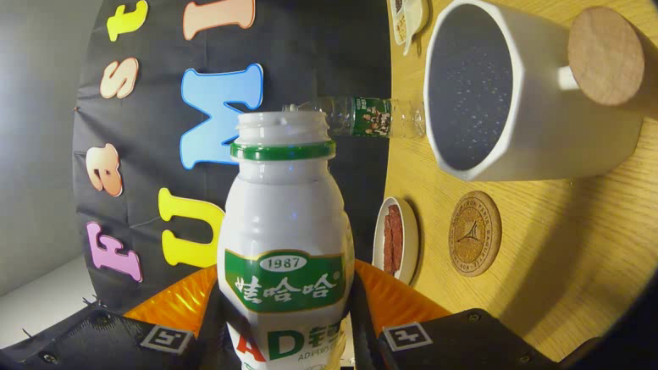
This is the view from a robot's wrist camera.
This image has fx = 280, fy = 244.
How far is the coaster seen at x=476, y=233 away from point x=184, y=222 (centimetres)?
87.4 cm
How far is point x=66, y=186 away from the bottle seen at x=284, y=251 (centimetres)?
145.0 cm
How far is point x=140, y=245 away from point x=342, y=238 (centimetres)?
106.3 cm
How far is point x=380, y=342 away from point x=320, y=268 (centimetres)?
3.8 cm
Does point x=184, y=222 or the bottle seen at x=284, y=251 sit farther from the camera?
point x=184, y=222
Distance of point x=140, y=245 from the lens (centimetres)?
85.6 cm
